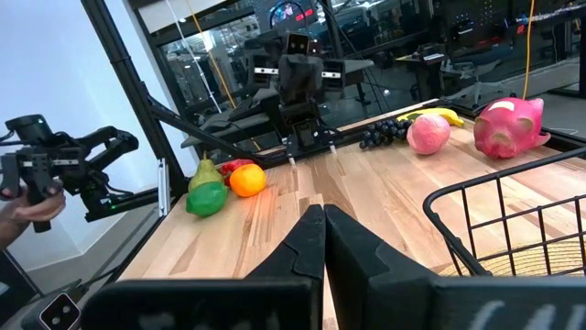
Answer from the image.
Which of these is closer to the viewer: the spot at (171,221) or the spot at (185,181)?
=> The spot at (171,221)
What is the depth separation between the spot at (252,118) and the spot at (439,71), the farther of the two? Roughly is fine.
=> 2182 millimetres
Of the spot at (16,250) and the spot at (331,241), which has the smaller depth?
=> The spot at (331,241)
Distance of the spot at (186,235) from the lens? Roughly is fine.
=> 555 millimetres
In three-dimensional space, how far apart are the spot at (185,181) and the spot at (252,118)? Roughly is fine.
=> 467 millimetres
